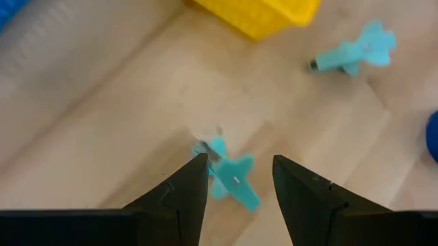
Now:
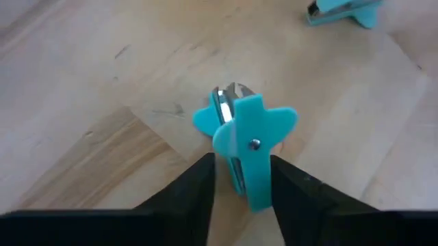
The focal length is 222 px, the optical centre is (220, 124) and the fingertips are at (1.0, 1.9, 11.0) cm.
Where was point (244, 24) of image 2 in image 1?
[265, 73]
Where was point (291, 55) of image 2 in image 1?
[296, 95]
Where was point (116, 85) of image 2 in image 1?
[180, 111]
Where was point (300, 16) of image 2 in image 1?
[305, 68]
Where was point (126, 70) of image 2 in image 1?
[187, 100]
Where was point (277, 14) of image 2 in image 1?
[288, 66]
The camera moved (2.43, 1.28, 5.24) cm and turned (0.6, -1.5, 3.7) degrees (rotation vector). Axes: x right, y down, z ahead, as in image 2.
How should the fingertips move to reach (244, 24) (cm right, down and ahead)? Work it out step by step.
Same point in image 1: (265, 73)
Lens distortion: small
With the camera's turn undone = (265, 73) rotated by (-0.6, 1.5, -3.7) degrees = (268, 72)
Parallax in y = 72 − 24 = 48 px
Pixels from centre = 72 − 124 = -52 px
Depth = (focal length × move down − pixels from centre × move ahead) ÷ parallax = (222 × 1.28 − (-52) × 5.24) ÷ 48 = (284.16 − (-272.48)) ÷ 48 = 556.64 ÷ 48 = 11.6 cm
Right of the camera = (x − centre x) × depth ÷ focal length = (244 − 220) × 11.6 ÷ 222 = 1.3 cm
Down from the camera = (y − centre y) × depth ÷ focal length = (24 − 124) × 11.6 ÷ 222 = -5.2 cm
Offset = (right, down, depth) − fingertips = (1.3, -5.2, 11.6) − (1.0, 1.9, 11.0) = (0.3, -7.1, 0.6) cm
Between the fingers? no
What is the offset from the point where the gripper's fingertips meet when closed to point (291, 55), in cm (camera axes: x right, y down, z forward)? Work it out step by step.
Same point in image 1: (296, 95)
Lens distortion: small
With the camera's turn undone = (296, 95) rotated by (-0.6, 1.5, -3.7) degrees = (300, 92)
Parallax in y = 92 − 55 = 37 px
Pixels from centre = 92 − 124 = -32 px
Depth = (focal length × move down − pixels from centre × move ahead) ÷ parallax = (222 × 1.28 − (-32) × 5.24) ÷ 37 = (284.16 − (-167.68)) ÷ 37 = 451.84 ÷ 37 = 12.2 cm
Right of the camera = (x − centre x) × depth ÷ focal length = (291 − 220) × 12.2 ÷ 222 = 3.9 cm
Down from the camera = (y − centre y) × depth ÷ focal length = (55 − 124) × 12.2 ÷ 222 = -3.8 cm
Offset = (right, down, depth) − fingertips = (3.9, -3.8, 12.2) − (1.0, 1.9, 11.0) = (2.9, -5.7, 1.2) cm
Between the fingers? no
